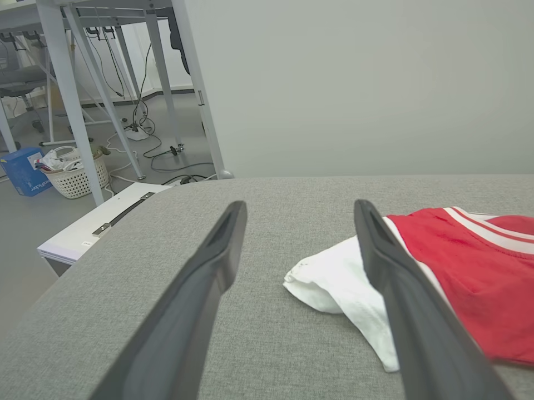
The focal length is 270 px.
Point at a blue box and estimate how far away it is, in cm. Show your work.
Position in the image: (30, 182)
Edge pixels: (18, 150), (36, 194)
Size in the image = sqrt((36 - 18)^2 + (194 - 150)^2) = 48 px
Physical size ≈ 21.1 cm
Distance = focal length * physical size / size in the image = 270 * 21.1 / 48 = 118.7 cm
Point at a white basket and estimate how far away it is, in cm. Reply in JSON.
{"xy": [70, 181], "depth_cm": 114.5}
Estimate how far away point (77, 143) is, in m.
0.896
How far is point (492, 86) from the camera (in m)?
0.510
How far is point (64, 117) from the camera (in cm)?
219.0
